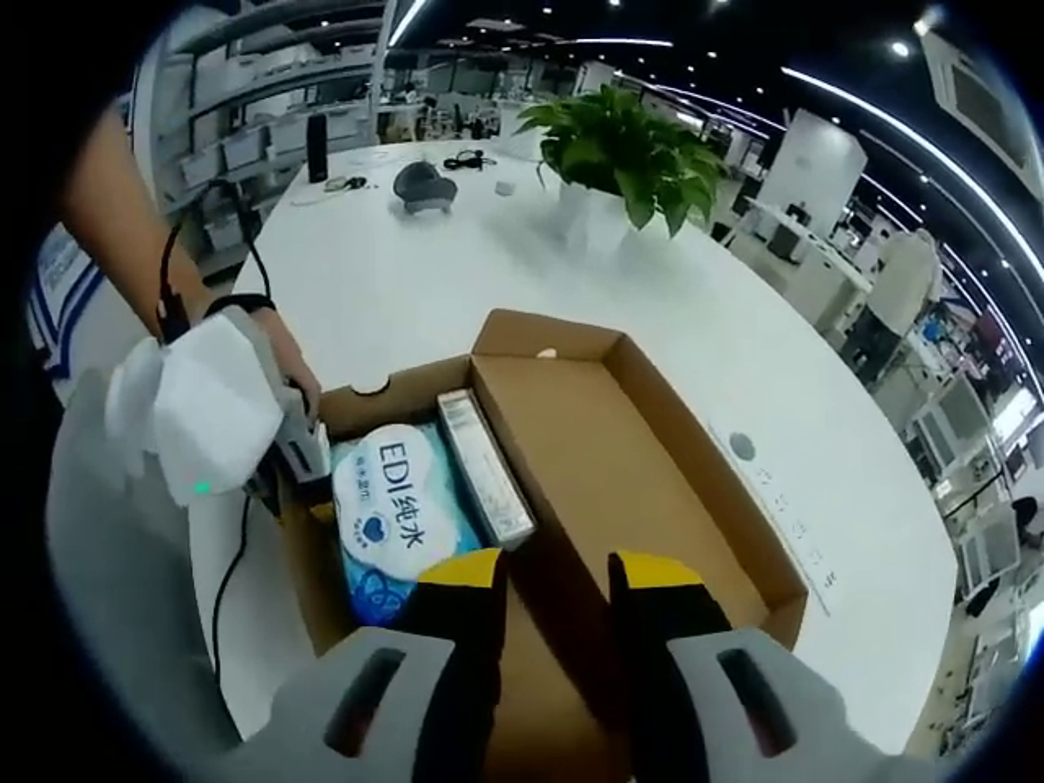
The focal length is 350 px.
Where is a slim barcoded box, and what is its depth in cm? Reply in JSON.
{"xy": [495, 493], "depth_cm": 20.5}
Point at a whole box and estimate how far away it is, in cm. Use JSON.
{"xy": [617, 468], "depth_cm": 23.6}
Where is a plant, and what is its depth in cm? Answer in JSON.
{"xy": [607, 145], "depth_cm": 41.6}
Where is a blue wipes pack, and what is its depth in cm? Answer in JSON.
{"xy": [403, 522], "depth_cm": 18.3}
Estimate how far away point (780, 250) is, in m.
3.177
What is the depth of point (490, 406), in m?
0.228
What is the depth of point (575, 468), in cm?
21.4
